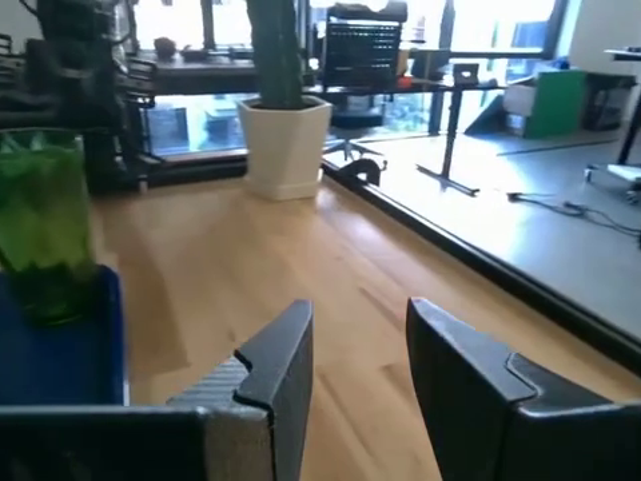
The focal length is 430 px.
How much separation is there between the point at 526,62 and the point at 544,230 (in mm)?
2915

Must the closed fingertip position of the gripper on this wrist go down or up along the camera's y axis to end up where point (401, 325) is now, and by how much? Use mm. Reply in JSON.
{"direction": "down", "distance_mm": 59}

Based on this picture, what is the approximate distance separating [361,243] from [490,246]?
2139mm

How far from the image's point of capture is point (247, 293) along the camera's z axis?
0.444 meters

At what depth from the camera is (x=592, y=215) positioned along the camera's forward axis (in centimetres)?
291.6

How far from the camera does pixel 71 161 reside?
34.0cm

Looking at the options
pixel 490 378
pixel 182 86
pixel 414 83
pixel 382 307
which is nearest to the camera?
pixel 490 378

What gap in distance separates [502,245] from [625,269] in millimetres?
617

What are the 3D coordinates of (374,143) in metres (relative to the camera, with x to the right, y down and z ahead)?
(0.527, -0.940, 4.236)

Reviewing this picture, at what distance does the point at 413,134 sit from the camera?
14.390 ft

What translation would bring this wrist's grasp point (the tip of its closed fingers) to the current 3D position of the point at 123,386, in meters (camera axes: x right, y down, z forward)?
(-0.144, 0.080, 0.184)

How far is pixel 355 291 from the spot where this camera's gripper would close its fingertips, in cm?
34.5

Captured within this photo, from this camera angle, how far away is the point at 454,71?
286.4cm

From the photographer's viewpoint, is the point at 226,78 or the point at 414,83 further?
the point at 414,83

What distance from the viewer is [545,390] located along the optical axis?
63 millimetres

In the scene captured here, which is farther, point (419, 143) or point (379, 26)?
point (419, 143)

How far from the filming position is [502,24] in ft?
14.585

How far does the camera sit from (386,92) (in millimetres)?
2616

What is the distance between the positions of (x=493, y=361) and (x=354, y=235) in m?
0.501

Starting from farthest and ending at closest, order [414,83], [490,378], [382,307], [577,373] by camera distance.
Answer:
[414,83] > [382,307] > [577,373] > [490,378]

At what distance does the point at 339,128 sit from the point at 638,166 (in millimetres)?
2457

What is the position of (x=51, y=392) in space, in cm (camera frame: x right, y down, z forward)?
(-19.7, 11.1, 31.6)

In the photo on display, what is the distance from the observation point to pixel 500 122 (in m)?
5.012

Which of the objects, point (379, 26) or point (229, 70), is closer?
point (229, 70)

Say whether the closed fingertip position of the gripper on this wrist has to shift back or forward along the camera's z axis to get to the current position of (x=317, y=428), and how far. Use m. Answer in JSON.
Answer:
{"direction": "forward", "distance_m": 0.186}

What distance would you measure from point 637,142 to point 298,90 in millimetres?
4847

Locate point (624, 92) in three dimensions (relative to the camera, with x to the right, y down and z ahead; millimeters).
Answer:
(3336, -1620, 4724)
